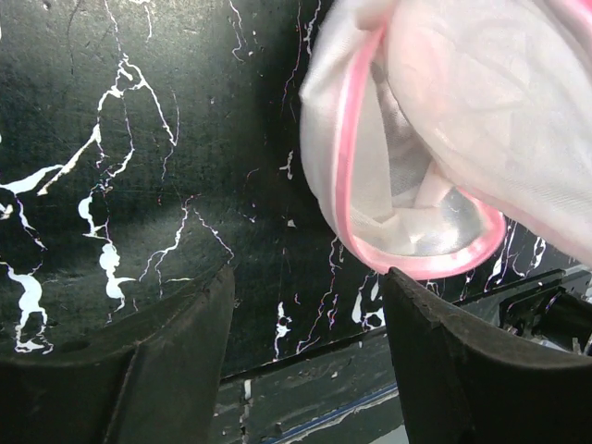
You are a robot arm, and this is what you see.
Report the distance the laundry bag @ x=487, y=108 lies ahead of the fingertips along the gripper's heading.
2.6 in
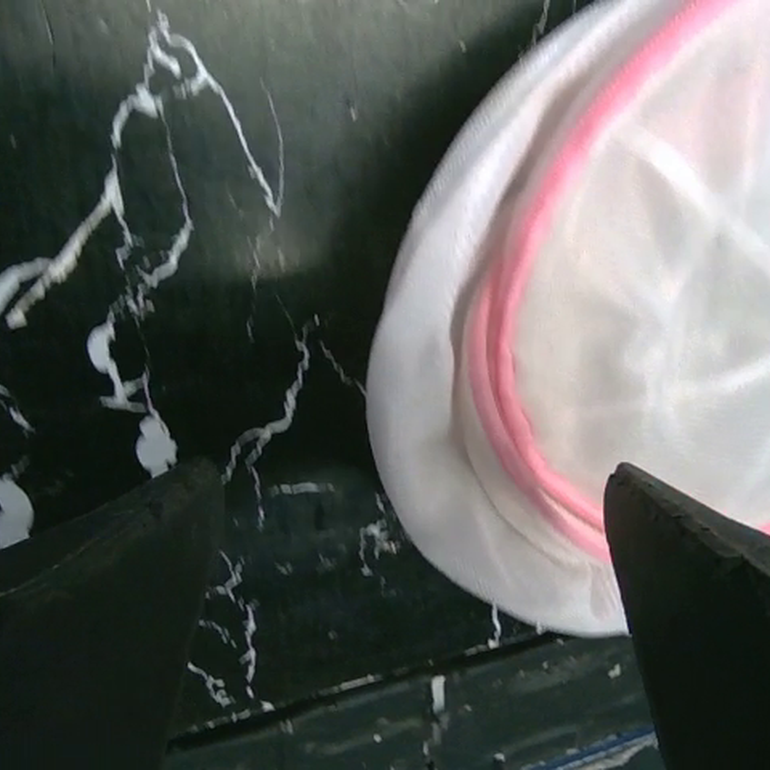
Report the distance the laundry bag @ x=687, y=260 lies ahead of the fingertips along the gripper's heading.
1.2 in
